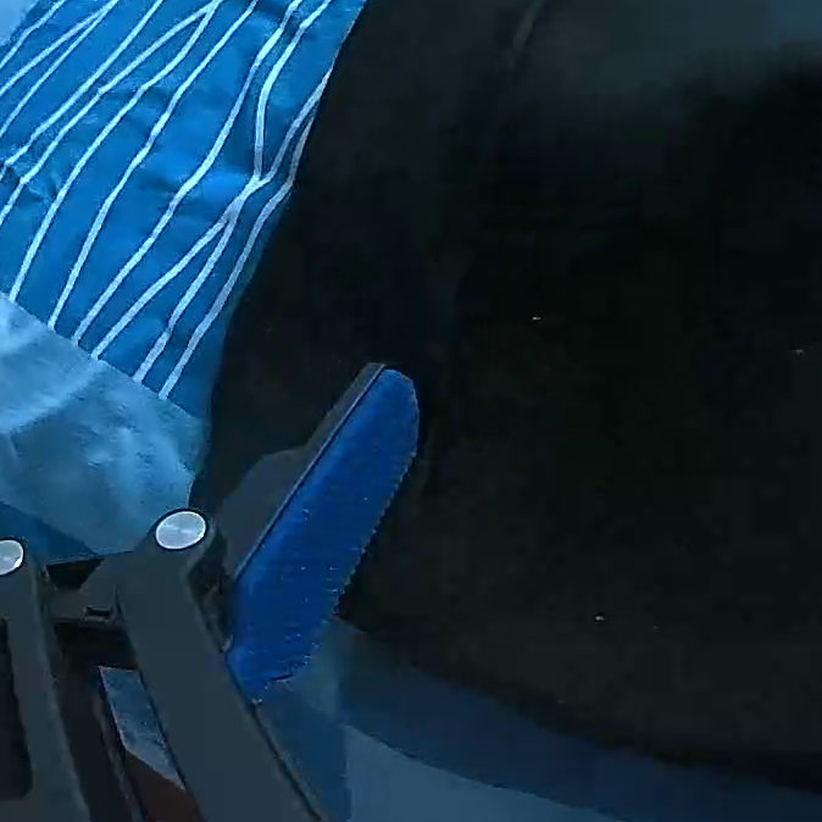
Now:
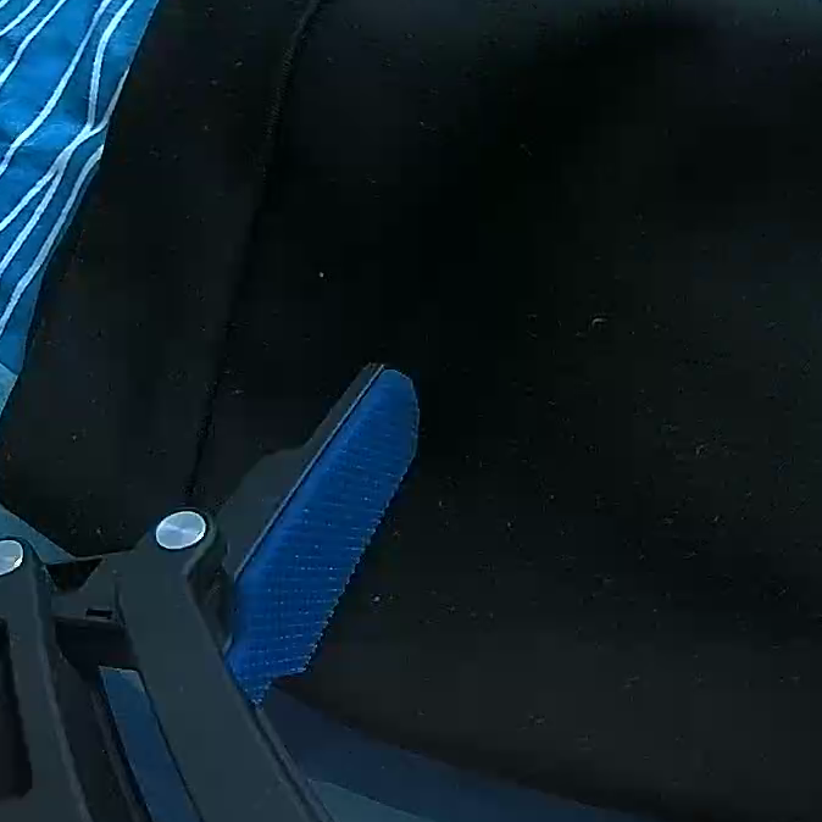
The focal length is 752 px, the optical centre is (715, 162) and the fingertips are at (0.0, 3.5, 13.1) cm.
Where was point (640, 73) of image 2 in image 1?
[800, 122]
